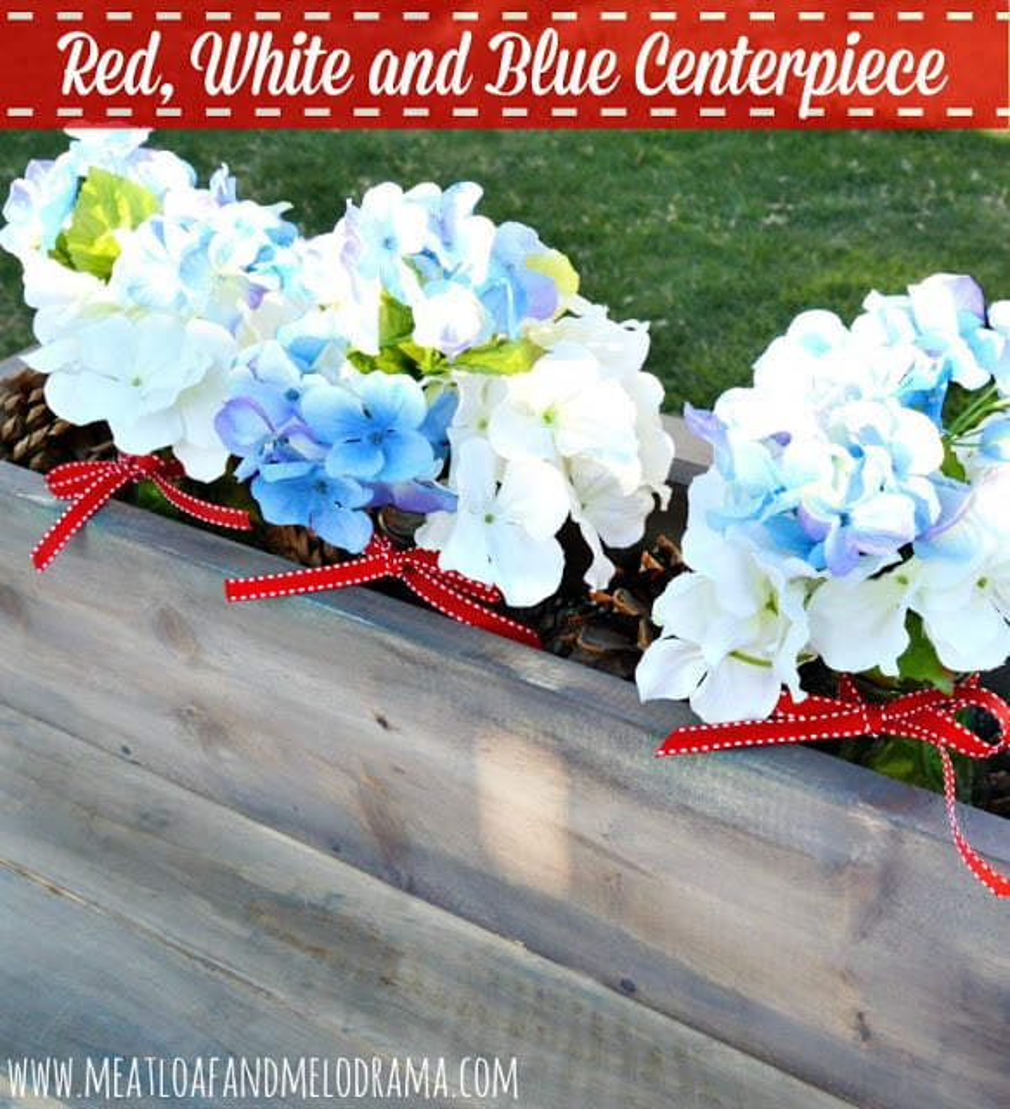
- please estimate depth for the white flower cluster located at (553, 458)
- 932mm.
- Give the depth of the ribbon tail located at (307, 579) relative to the camera.
- 993mm.
- What's the z-distance of the white hydrangea flower located at (148, 383) from the camera?
- 1005mm.
- From where this photo was taken, how far away is the blue flower cluster located at (446, 265)?
- 949mm.
- What's the camera's distance to the surface at (674, 829)?
- 922mm.
- So how far away from us is the surface at (284, 654) in this picture?
- 1016mm.
- What's the z-distance of the red polka dot ribbon located at (399, 567) from the camera?
- 997mm.
- Is the gap between the camera and the surface at (132, 721) smaller than 800mm? True or false?
- False.
